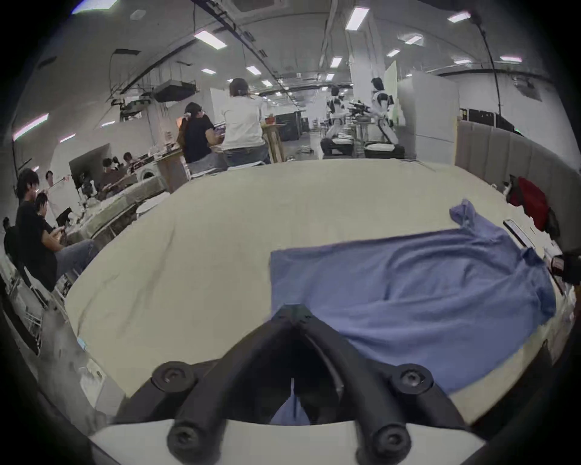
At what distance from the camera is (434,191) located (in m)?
0.48

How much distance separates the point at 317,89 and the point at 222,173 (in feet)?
23.29

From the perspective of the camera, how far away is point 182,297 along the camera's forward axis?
25.5cm

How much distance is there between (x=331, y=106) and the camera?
111.66 inches

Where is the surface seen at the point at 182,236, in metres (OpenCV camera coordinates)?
(-0.308, 0.010, 0.429)

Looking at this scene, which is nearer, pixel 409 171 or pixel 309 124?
pixel 409 171

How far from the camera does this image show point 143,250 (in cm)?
39.6

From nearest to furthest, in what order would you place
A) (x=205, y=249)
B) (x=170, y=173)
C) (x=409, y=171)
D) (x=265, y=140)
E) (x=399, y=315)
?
(x=399, y=315), (x=205, y=249), (x=409, y=171), (x=265, y=140), (x=170, y=173)

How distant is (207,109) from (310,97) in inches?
163.84

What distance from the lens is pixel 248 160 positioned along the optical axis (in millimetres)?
1309

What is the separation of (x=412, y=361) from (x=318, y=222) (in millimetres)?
327

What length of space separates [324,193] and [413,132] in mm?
3112

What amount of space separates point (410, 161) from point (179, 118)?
26.167ft

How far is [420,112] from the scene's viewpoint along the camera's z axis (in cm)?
185.6

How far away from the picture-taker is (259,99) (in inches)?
47.10

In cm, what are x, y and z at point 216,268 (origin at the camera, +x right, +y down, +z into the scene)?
(-14.4, 6.9, 30.8)

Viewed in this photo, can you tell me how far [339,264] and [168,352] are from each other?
303mm

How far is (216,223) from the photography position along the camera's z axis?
46.0 cm

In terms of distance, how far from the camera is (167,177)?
192.7 cm

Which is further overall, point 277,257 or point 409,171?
point 409,171

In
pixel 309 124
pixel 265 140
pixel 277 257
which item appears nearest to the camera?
pixel 277 257

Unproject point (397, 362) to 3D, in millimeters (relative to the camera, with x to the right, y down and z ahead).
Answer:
(119, 145, 132)
